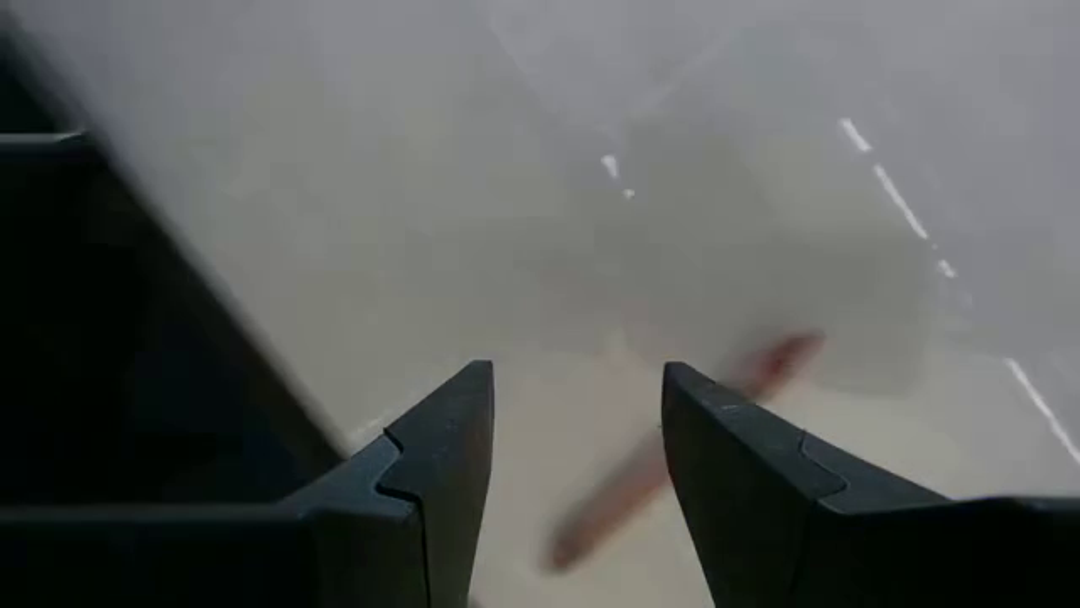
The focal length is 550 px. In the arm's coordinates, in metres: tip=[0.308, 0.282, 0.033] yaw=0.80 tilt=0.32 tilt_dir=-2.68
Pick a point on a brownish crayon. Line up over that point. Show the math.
Brownish crayon: at (626, 488)
Where the gripper would land: (616, 347)
Gap right in the image ≈ 0.004 m
Gap up in the image ≈ -0.039 m
Image right, in the arm's axes = (cos(yaw), sin(yaw)) = (cos(0.80), sin(0.80)) = (0.697, 0.717)
Image up, in the arm's axes = (-sin(yaw), cos(yaw)) = (-0.717, 0.697)
Move = gap right × image right + gap up × image up = 0.004 × (0.697, 0.717) + (-0.039) × (-0.717, 0.697) = (0.031, -0.024) m
New position = tip + move = (0.308, 0.282) + (0.031, -0.024) = (0.339, 0.258) m
Length of the move = √(0.031² + (-0.024)²) = 0.039 m
Lined up before moving (within 0.02 m)? 0.039 ≥ 0.02, so no
